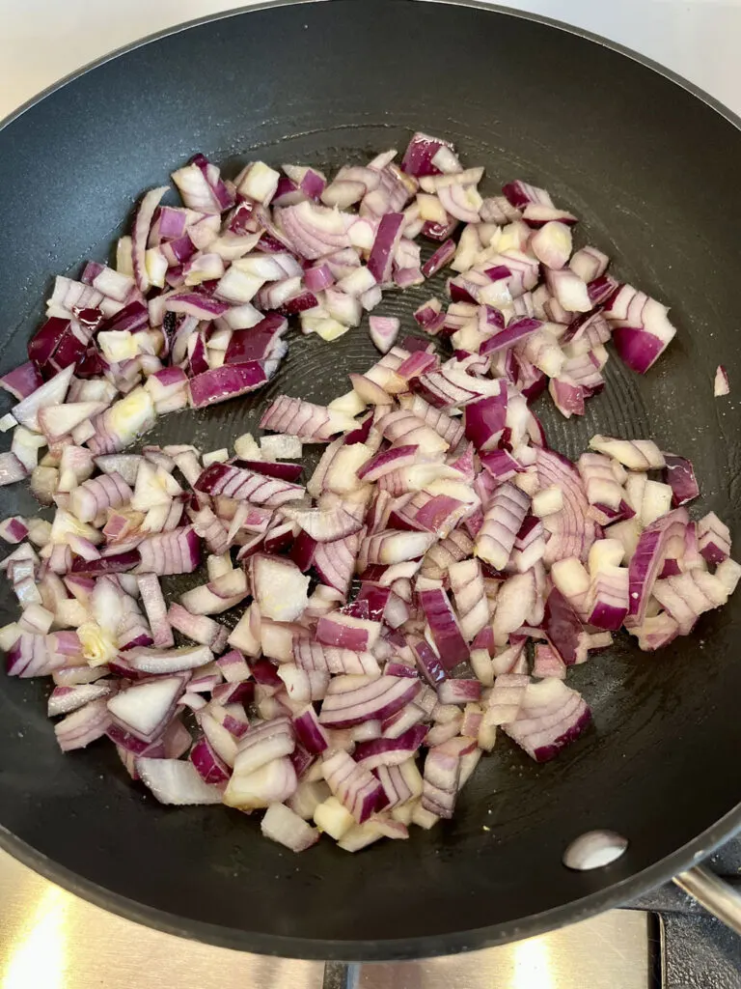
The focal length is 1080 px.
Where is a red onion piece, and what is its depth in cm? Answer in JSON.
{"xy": [548, 719], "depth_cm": 34.8}
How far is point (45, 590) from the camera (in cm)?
37.3
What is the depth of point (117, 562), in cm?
37.4
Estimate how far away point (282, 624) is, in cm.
36.0
